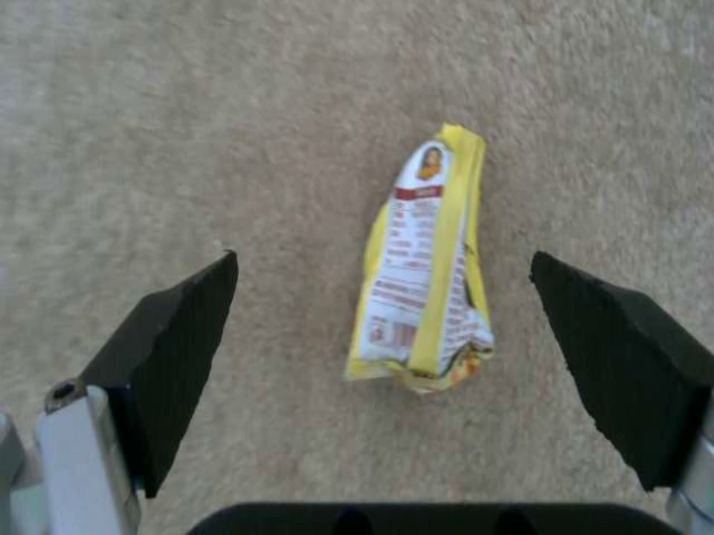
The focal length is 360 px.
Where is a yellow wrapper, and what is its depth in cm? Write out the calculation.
Position in the image: (425, 274)
Edge pixels: (367, 246), (480, 266)
Size in the image = sqrt((480 - 367)^2 + (266 - 246)^2) = 115 px
Real size: about 5.3 cm
Distance = focal length * real size / size in the image = 360 * 5.3 / 115 = 16.6 cm
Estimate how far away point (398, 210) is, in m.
0.167
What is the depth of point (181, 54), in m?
0.189
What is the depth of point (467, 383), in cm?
18.3
